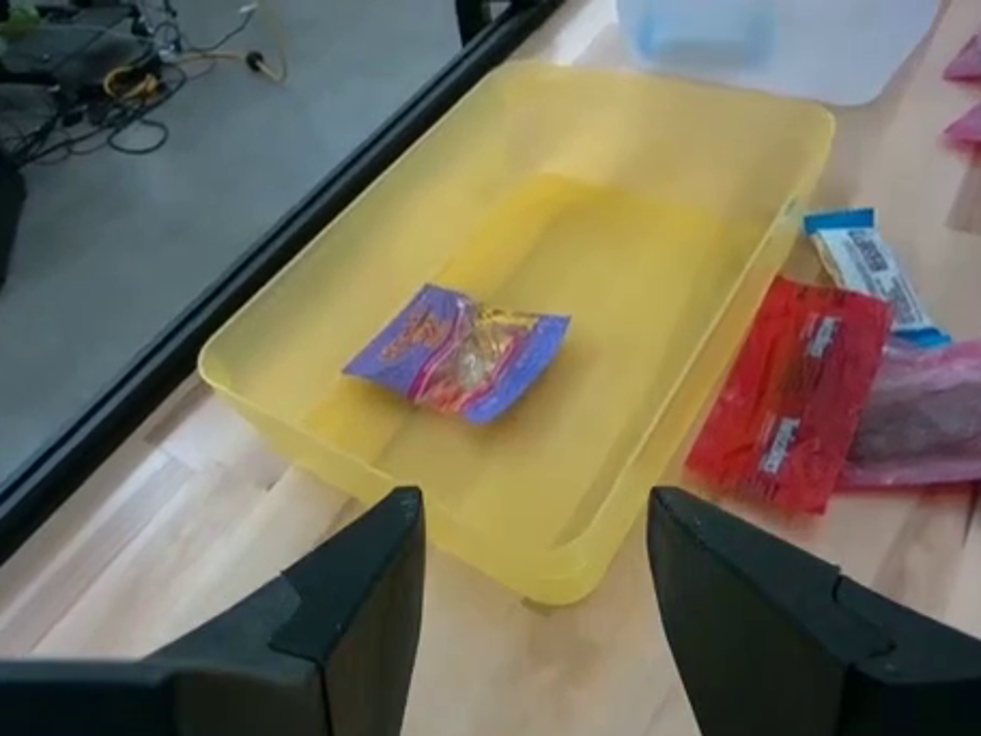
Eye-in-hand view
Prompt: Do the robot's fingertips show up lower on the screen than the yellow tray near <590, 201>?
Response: Yes

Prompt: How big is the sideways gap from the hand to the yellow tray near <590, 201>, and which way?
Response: Right: 5.6 cm

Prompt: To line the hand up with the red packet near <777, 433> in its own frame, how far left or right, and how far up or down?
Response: Right: 11.0 cm, then down: 5.5 cm

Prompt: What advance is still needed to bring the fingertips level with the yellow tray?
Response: 32.3 cm

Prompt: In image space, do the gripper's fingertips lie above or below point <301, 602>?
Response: Above

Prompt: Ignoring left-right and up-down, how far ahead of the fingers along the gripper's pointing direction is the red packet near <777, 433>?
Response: 16.0 cm

